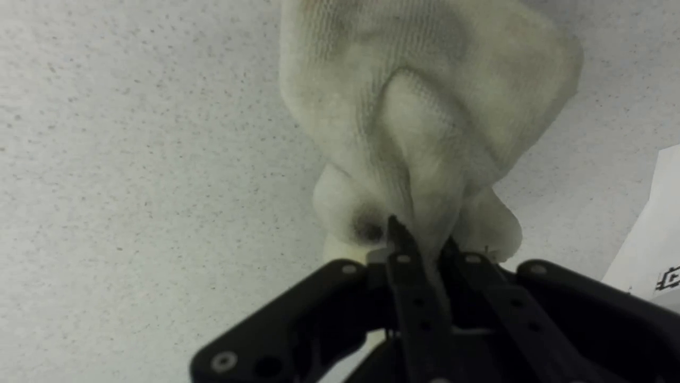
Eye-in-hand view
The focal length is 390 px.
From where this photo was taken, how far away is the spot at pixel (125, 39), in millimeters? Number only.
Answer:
173
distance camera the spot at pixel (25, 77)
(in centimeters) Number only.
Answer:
17.3
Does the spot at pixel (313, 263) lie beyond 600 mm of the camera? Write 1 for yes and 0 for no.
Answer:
0
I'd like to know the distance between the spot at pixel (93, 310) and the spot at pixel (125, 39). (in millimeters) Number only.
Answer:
186
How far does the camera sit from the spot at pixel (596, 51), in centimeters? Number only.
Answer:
23.5
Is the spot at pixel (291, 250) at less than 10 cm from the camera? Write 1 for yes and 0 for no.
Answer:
0
